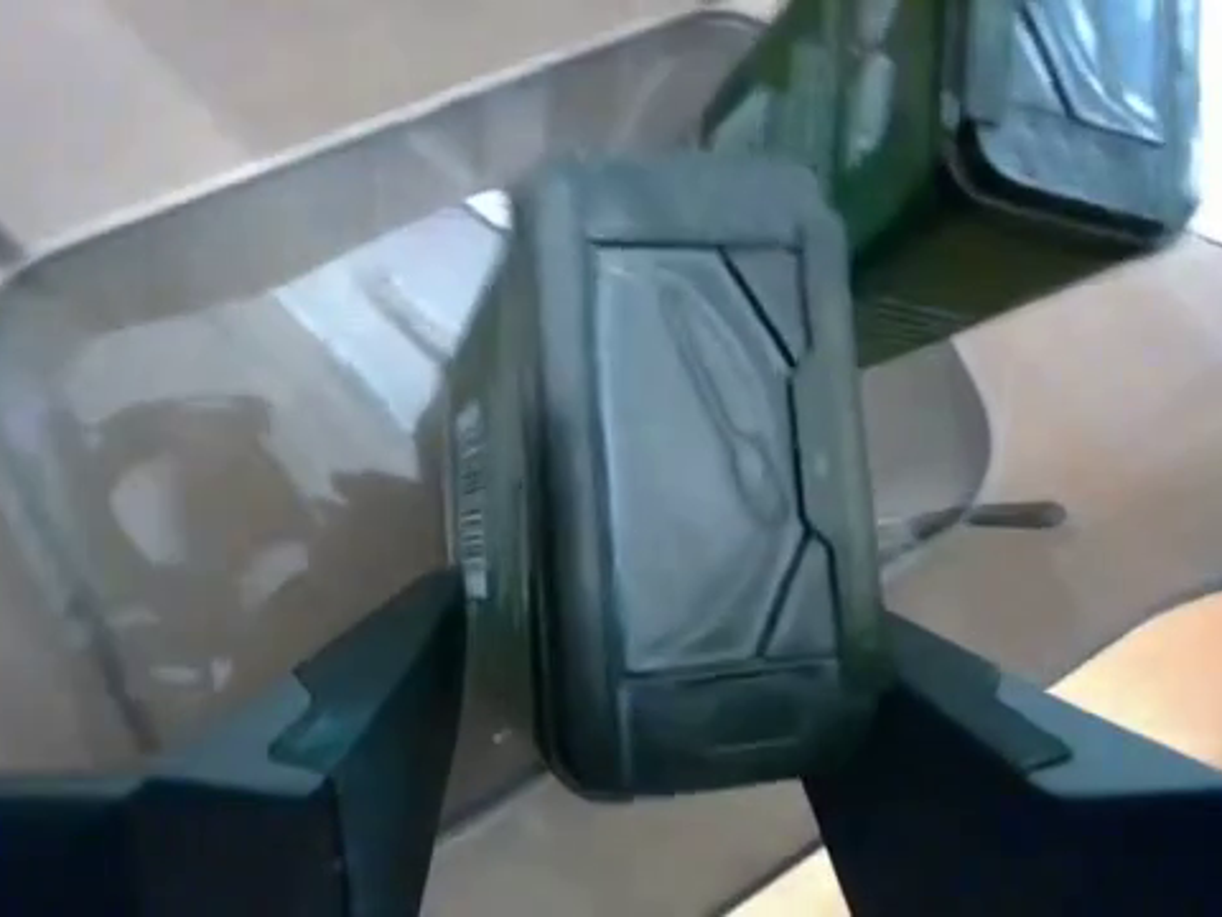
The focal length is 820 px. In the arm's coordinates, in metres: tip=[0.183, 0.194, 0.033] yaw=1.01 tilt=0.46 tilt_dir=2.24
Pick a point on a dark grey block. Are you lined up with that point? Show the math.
Dark grey block: pixel (693, 485)
Spot straight below the gripper: (632, 590)
Error right in the picture ≈ -0.006 m (measured parallel to the ground, though from here the point appears right of the landing spot)
Error up in the picture ≈ 0.013 m
Picture right, in the arm's axes = (cos(yaw), sin(yaw)) = (cos(1.01), sin(1.01)) = (0.532, 0.847)
Picture up, in the arm's axes = (-sin(yaw), cos(yaw)) = (-0.847, 0.532)
Move = error right × picture right + error up × picture up = -0.006 × (0.532, 0.847) + 0.013 × (-0.847, 0.532) = (-0.014, 0.002) m
Target = tip + move = (0.183, 0.194) + (-0.014, 0.002) = (0.169, 0.196) m
Length of the move = √((-0.014)² + 0.002²) = 0.014 m
Lined up (within 0.02 m)? 0.014 < 0.02, so yes
